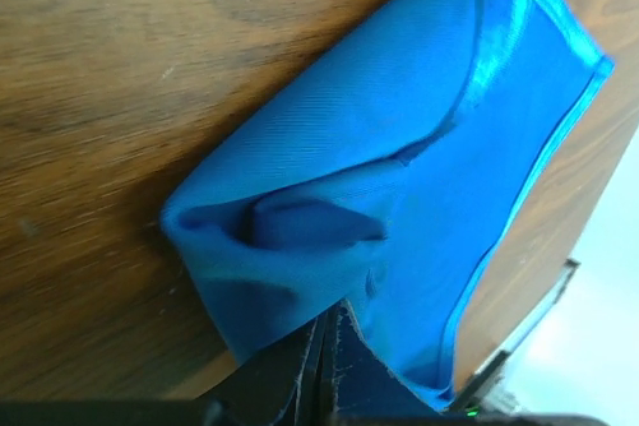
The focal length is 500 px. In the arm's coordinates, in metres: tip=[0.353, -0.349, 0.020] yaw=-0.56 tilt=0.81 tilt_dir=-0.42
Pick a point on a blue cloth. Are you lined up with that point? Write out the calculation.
Blue cloth: pixel (374, 186)
Spot straight below the gripper: (303, 285)
Offset right in the image ≈ 0.017 m
Offset up in the image ≈ 0.034 m
Image right, in the arm's axes = (cos(yaw), sin(yaw)) = (cos(-0.56), sin(-0.56)) = (0.847, -0.531)
Image up, in the arm's axes = (-sin(yaw), cos(yaw)) = (0.531, 0.847)
Move = offset right × image right + offset up × image up = 0.017 × (0.847, -0.531) + 0.034 × (0.531, 0.847) = (0.032, 0.020) m
Goal = tip + move = (0.353, -0.349) + (0.032, 0.020) = (0.385, -0.329) m
Length of the move = √(0.032² + 0.020²) = 0.038 m
Lined up (within 0.02 m)? 0.038 ≥ 0.02, so no
